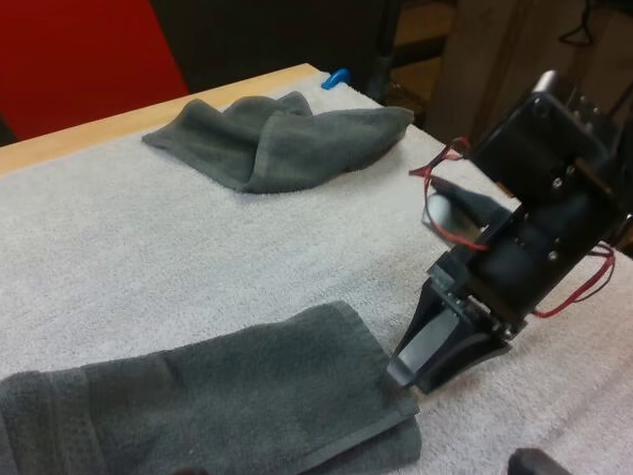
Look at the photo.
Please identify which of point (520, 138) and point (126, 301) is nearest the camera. point (520, 138)
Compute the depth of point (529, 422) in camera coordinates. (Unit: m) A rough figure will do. 0.48 meters
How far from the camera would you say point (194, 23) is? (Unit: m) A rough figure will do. 1.18 meters
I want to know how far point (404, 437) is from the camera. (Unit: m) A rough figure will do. 0.45 meters
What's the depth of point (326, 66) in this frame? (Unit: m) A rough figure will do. 1.42 meters
